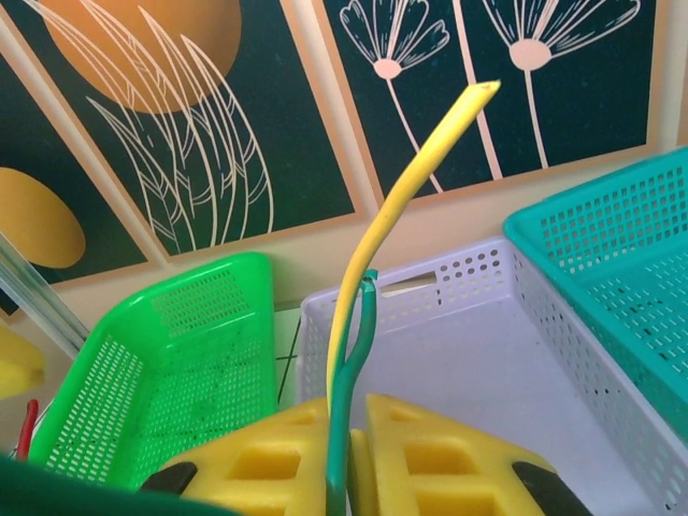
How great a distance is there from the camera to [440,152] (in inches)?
2.39

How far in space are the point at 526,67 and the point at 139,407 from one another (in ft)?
2.048

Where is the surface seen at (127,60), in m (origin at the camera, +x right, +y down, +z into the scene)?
(-0.254, -0.237, 0.495)

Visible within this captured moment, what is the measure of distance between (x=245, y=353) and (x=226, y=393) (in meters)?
0.067

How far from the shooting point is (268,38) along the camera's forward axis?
46.3 centimetres

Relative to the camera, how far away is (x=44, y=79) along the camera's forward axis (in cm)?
51.9

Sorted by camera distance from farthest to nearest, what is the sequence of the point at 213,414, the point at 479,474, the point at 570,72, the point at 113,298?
the point at 113,298 > the point at 213,414 > the point at 570,72 > the point at 479,474

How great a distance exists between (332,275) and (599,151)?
38.1 centimetres

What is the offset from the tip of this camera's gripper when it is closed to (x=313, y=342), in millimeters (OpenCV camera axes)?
(-36, 55, 382)

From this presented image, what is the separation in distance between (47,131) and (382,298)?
49.5cm

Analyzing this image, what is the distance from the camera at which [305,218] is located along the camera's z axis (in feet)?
1.948

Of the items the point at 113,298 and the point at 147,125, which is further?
the point at 113,298

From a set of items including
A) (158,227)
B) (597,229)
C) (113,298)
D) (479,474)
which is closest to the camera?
(479,474)

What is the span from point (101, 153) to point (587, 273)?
25.14 inches

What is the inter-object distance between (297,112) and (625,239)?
0.411 meters

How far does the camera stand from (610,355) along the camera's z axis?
321mm

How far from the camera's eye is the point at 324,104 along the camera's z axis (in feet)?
1.636

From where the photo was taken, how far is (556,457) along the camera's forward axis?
35.2 cm

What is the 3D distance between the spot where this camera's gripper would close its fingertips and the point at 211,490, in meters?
0.040

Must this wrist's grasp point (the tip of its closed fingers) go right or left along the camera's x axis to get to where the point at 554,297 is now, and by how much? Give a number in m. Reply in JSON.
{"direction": "right", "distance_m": 0.190}

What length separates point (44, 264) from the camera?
70.7 cm

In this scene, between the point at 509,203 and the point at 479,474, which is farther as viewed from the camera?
the point at 509,203

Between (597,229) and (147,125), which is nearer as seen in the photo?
(597,229)

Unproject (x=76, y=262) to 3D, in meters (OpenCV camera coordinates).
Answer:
(-0.442, 0.001, 0.697)

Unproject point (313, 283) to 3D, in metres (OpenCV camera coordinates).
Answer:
(-0.047, 0.032, 0.657)

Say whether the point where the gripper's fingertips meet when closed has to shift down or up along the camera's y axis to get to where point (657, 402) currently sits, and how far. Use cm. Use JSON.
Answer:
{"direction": "down", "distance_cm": 6.3}

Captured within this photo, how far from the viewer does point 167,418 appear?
534 mm
